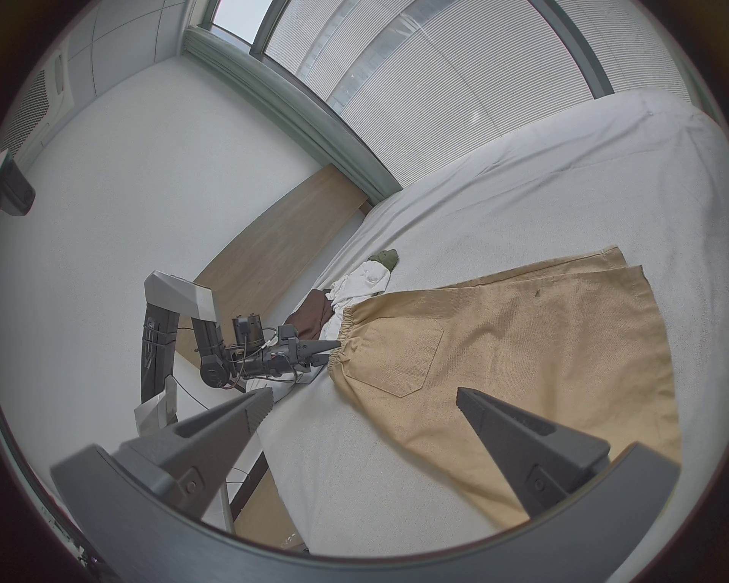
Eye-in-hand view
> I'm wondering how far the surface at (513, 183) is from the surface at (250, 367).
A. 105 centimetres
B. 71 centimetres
B.
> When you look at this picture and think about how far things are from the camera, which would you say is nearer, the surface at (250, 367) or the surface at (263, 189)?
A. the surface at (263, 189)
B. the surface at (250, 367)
B.
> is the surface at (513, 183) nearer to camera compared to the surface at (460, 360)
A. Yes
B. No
B.
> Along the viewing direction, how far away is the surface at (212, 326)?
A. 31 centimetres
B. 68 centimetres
A.
